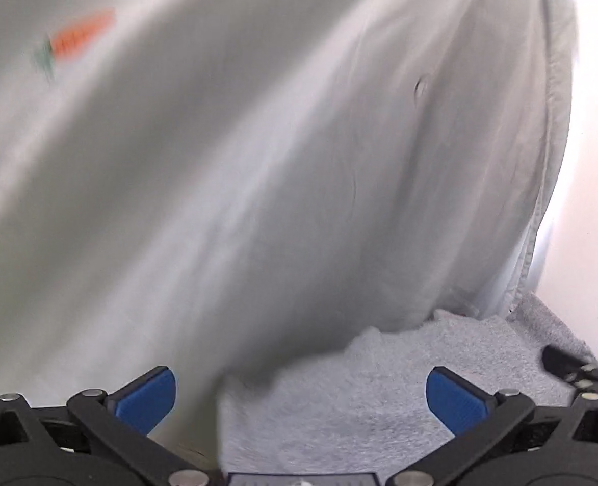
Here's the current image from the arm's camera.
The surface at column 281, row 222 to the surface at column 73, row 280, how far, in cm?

17.3

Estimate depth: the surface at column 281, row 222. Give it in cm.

27.8

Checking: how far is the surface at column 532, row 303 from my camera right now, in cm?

35.4

